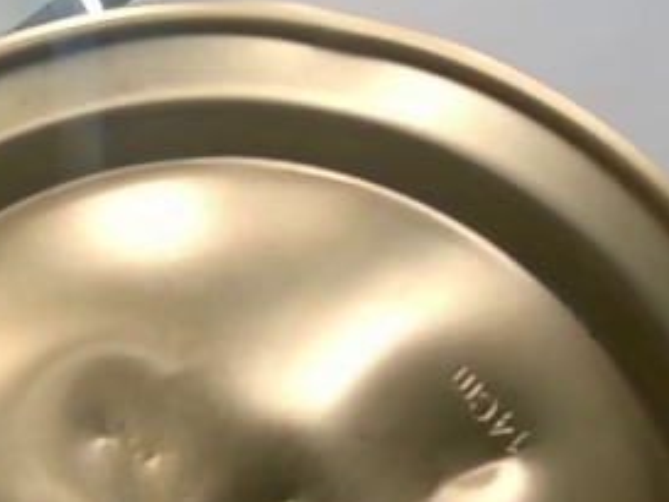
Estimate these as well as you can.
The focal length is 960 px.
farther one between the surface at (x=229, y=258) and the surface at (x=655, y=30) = surface at (x=655, y=30)
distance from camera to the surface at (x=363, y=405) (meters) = 0.154
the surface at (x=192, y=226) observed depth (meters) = 0.159
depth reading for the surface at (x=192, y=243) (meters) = 0.158
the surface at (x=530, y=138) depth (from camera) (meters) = 0.155
